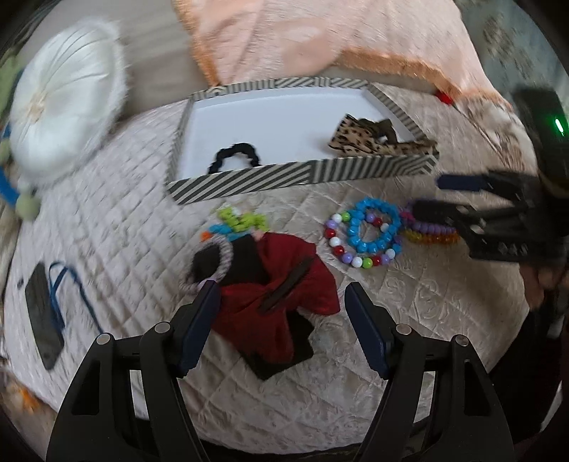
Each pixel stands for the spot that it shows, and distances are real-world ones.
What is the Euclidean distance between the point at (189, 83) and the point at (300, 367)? 55.5 cm
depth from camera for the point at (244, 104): 32.2 cm
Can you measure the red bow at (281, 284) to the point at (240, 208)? 11.0 cm
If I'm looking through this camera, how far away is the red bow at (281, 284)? 13.4 cm
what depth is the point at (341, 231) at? 20.1 cm
